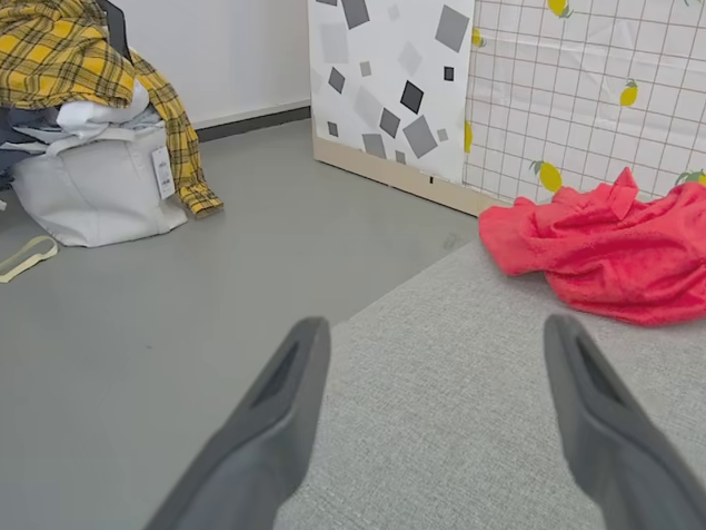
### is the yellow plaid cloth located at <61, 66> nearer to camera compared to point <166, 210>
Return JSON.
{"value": true}

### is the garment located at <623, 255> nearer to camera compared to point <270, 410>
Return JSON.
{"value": false}

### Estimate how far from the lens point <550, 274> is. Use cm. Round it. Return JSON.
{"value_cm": 38}

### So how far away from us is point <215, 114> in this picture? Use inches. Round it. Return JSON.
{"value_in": 74}

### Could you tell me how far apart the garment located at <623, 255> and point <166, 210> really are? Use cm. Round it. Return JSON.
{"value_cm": 115}

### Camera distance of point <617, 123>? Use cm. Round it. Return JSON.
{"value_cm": 102}

